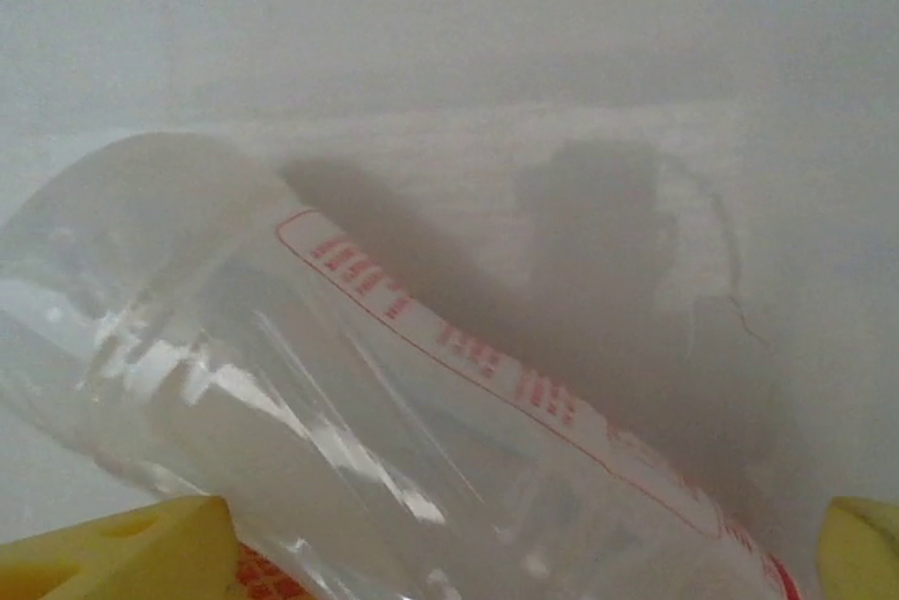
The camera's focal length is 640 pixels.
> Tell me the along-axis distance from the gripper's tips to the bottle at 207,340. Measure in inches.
0.4
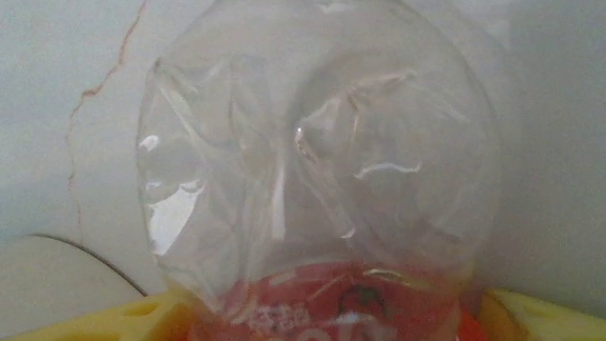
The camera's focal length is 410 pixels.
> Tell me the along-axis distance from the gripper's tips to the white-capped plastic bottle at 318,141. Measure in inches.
0.5
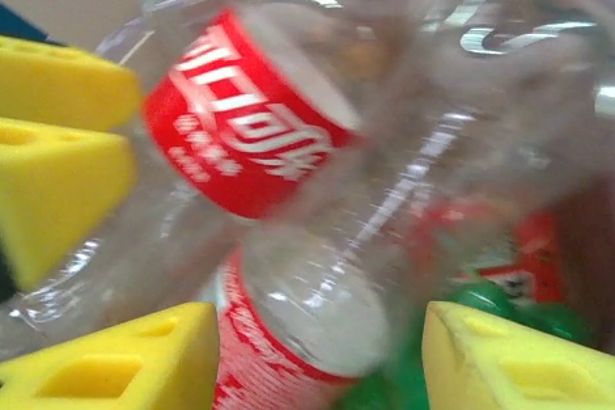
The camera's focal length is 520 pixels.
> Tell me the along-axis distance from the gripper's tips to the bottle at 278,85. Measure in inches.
2.7
